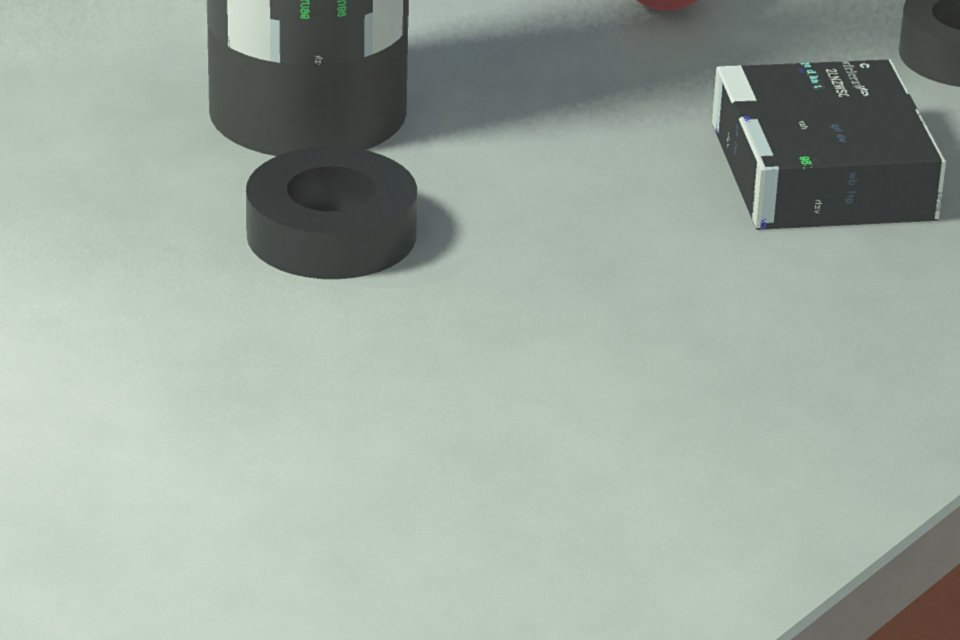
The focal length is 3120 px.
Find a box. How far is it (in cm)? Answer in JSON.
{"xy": [827, 144], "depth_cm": 113.6}
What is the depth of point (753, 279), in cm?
110.6
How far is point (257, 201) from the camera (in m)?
1.104
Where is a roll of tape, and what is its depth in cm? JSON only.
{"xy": [331, 212], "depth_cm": 109.9}
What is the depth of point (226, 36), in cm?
115.6
